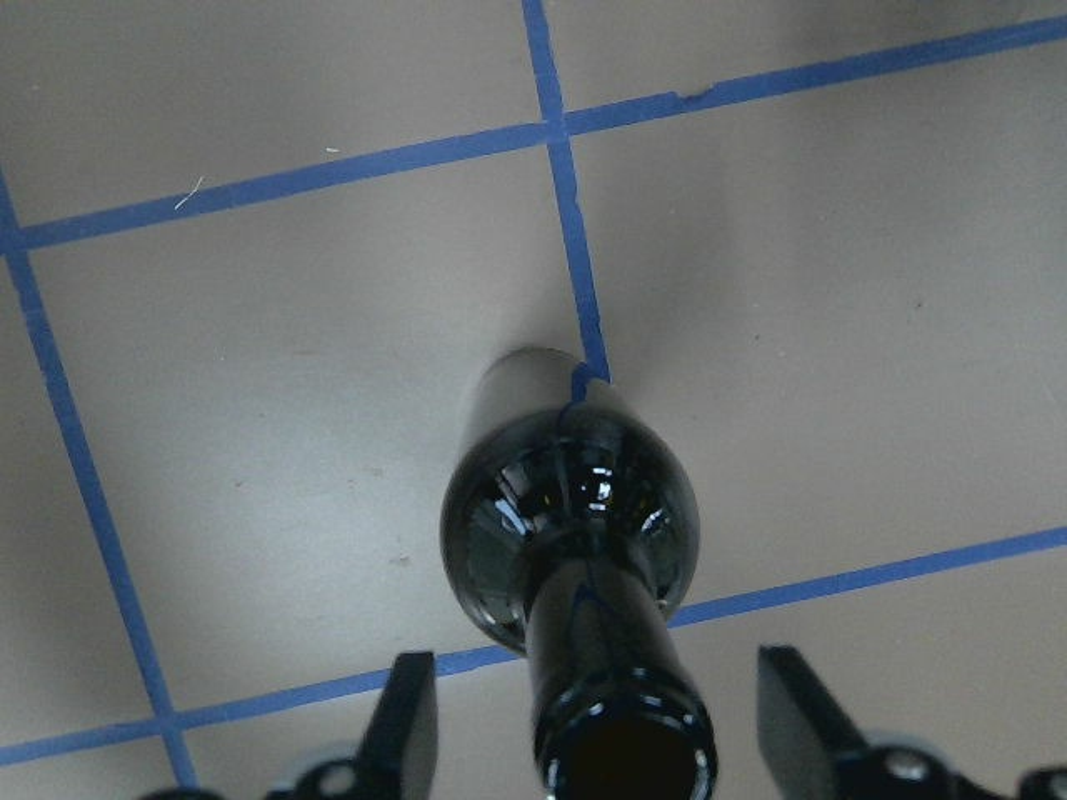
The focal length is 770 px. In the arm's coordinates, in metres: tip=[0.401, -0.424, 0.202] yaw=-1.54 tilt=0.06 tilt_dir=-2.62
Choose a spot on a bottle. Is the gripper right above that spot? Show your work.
Bottle: pixel (572, 529)
Spot straight below the gripper: (550, 459)
Offset right in the image ≈ -0.002 m
Offset up in the image ≈ 0.025 m (measured in the arm's xy plane; from this camera angle, the point appears below the landing spot)
Image right, in the arm's axes = (cos(yaw), sin(yaw)) = (cos(-1.54), sin(-1.54)) = (0.031, -1.000)
Image up, in the arm's axes = (-sin(yaw), cos(yaw)) = (1.000, 0.031)
Move = offset right × image right + offset up × image up = -0.002 × (0.031, -1.000) + 0.025 × (1.000, 0.031) = (0.025, 0.003) m
New position = tip + move = (0.401, -0.424) + (0.025, 0.003) = (0.426, -0.421) m
Distance to move = √(0.025² + 0.003²) = 0.025 m
Lined up (within 0.02 m)? 0.025 ≥ 0.02, so no
